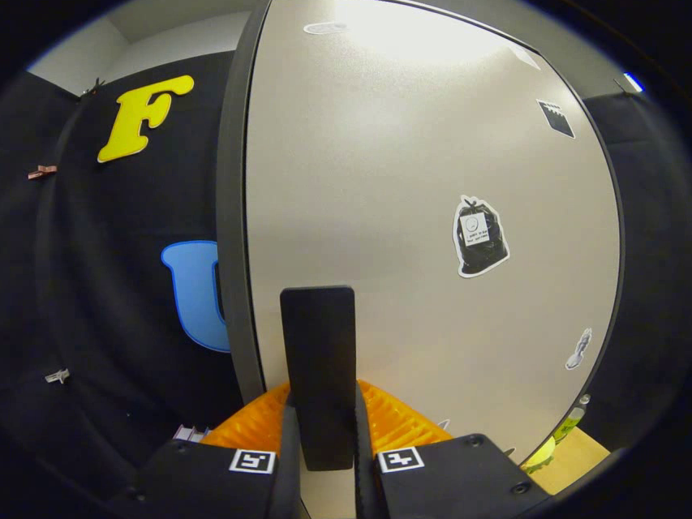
The camera sees the cabinet door at [418, 212] at a depth of 136 mm.
From the surface at [464, 406] to the surface at [135, 323] it is 653 mm.
Given the surface at [474, 206] and the surface at [117, 338], the farther one from the lens is the surface at [117, 338].
The actual distance between the cabinet door at [418, 212] and the surface at [406, 237] is close to 17 mm.
The surface at [135, 323] has a depth from the camera of 456 mm.
The camera's distance to the surface at [464, 406] comes out to 155 mm.
The surface at [406, 237] sits 136 mm from the camera.
A straight line from the surface at [117, 338] to the surface at [218, 358] would be 278 mm long.
